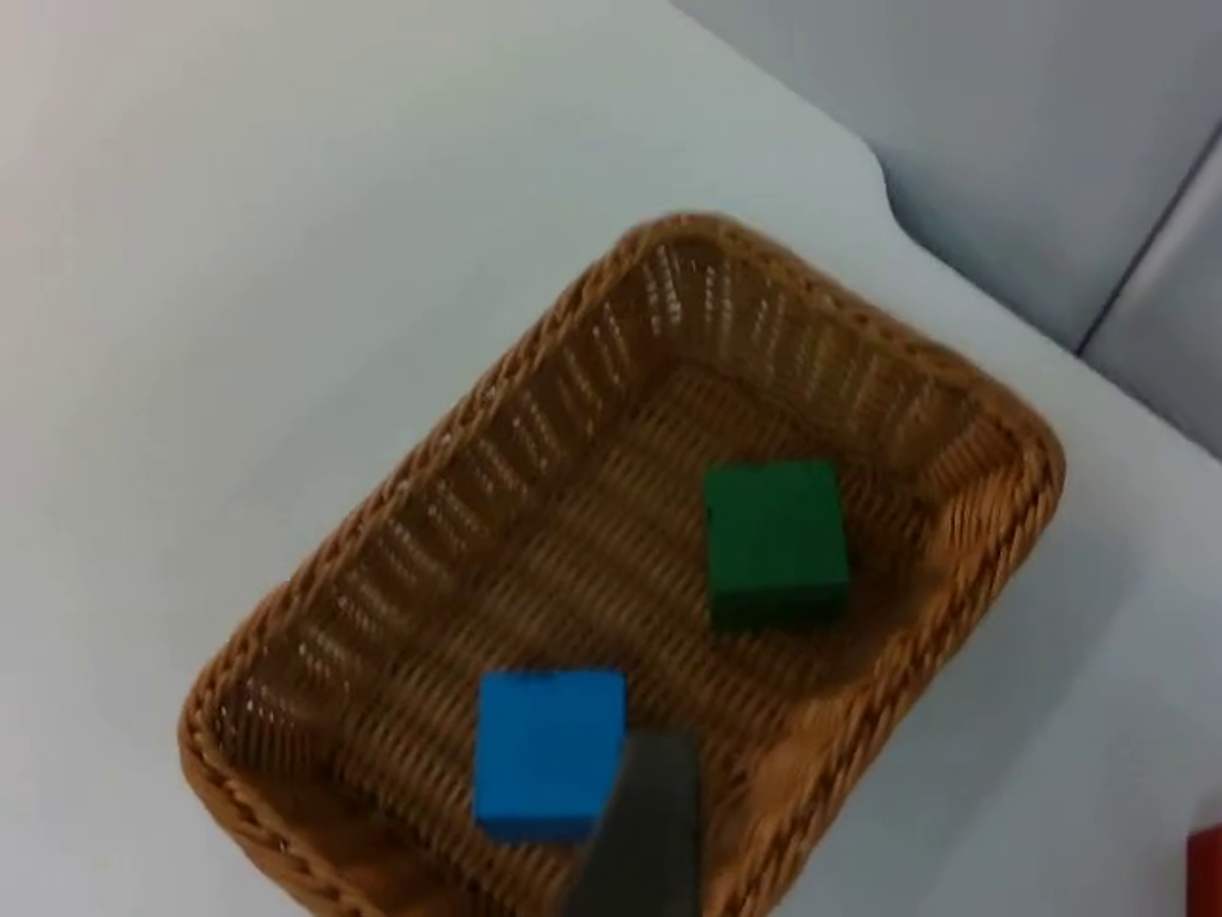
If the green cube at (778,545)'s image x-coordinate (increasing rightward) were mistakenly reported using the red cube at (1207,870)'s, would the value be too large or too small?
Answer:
too large
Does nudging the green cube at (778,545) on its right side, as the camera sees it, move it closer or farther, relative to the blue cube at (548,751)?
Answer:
closer
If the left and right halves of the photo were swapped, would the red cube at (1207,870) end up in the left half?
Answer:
yes
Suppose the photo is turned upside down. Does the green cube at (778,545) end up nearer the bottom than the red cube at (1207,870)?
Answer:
yes
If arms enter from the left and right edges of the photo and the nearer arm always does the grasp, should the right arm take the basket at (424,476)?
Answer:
no
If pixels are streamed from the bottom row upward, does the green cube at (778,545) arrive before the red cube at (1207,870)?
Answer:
no
